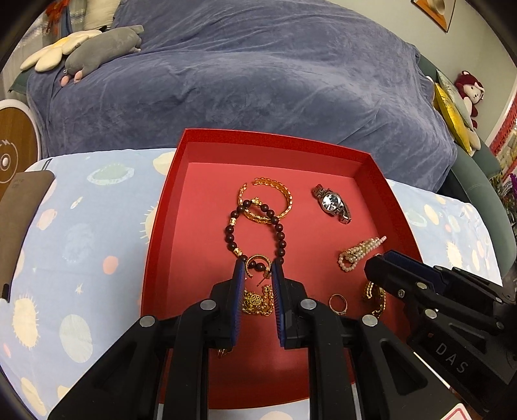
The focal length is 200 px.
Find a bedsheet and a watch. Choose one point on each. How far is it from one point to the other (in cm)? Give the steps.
Bedsheet: at (103, 225), depth ≈ 16.4 cm
Watch: at (332, 204), depth ≈ 21.8 cm
Gap across the image ≈ 24.9 cm
Depth gap = 21.8 - 16.4 = 5.4 cm
Distance = sqrt(gap across the image^2 + depth gap^2) = sqrt(24.9^2 + 5.4^2) = 25.5 cm
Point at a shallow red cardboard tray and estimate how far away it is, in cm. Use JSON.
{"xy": [189, 257], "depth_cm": 16.6}
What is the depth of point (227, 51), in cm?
64.1
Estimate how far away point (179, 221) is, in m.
0.183
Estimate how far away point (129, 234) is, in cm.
16.7
